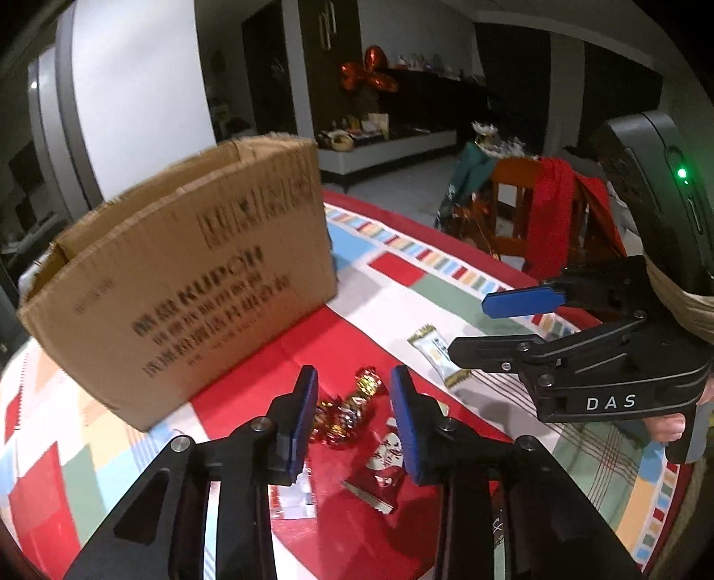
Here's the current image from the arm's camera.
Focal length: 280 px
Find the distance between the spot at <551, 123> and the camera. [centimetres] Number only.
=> 260.6
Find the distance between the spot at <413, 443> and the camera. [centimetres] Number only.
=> 7.4
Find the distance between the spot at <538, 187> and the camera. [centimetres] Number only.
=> 43.0
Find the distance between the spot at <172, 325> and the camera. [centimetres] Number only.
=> 15.4
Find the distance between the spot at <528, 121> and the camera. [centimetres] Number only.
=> 282.8
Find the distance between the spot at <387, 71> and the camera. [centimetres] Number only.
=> 199.7
